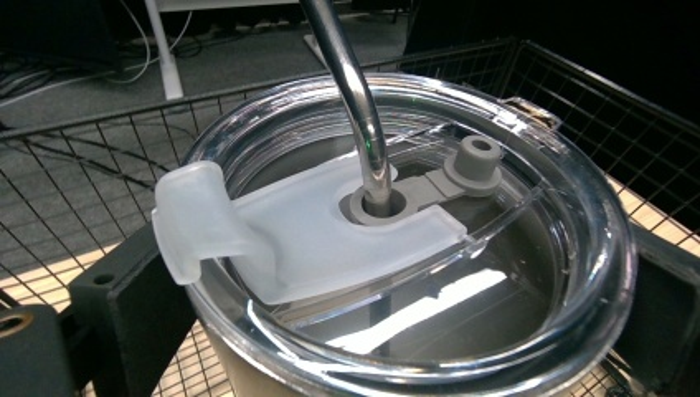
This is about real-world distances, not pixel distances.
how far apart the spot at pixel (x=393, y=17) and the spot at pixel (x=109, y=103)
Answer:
Around 1.79 metres
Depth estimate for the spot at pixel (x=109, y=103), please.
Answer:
Around 1.51 metres
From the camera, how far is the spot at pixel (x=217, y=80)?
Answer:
Around 1.71 metres
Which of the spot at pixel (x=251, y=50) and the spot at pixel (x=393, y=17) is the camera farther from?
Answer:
The spot at pixel (x=393, y=17)
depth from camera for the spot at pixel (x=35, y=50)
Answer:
Around 1.49 metres
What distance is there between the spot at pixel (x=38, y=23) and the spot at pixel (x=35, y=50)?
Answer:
Around 0.16 metres
